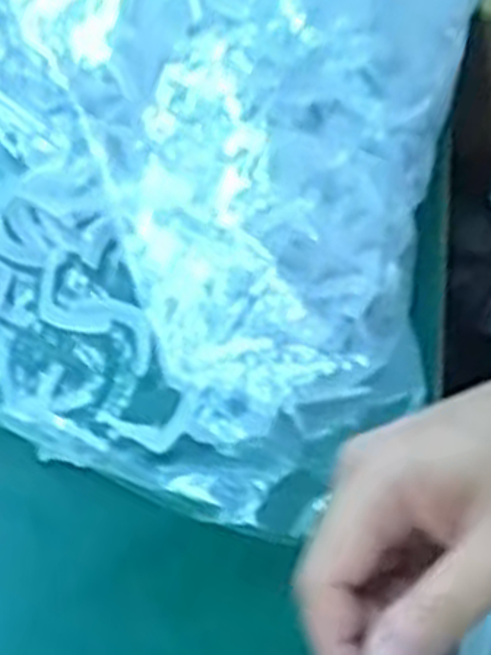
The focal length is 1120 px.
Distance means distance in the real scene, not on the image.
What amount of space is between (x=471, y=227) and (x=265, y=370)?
0.443 m

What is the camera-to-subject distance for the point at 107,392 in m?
0.475

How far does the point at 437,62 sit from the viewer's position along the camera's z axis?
0.596 metres

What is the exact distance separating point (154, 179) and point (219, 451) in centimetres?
13.6

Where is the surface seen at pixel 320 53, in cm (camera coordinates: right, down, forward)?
(3.5, -13.1, 57.9)

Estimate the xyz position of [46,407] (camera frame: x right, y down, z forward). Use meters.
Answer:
(-0.083, 0.033, 0.461)

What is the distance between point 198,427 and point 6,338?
0.094 meters

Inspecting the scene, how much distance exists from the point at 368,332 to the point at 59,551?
0.166 m

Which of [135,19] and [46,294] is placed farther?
[135,19]

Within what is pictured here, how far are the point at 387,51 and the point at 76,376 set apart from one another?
0.238 meters

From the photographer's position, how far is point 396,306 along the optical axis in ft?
1.692

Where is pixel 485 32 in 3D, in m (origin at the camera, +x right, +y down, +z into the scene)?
(0.170, -0.208, 0.874)

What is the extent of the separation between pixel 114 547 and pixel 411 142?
25.2cm

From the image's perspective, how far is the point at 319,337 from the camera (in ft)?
1.569

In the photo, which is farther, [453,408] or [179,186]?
[179,186]

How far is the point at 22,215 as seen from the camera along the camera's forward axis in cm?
52.0

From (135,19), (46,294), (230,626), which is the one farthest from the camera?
(135,19)

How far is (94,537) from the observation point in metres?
0.435

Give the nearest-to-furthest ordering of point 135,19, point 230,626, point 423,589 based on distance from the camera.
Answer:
1. point 423,589
2. point 230,626
3. point 135,19

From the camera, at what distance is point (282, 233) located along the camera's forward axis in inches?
20.19

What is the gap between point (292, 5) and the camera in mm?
602

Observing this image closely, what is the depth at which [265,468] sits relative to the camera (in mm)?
443
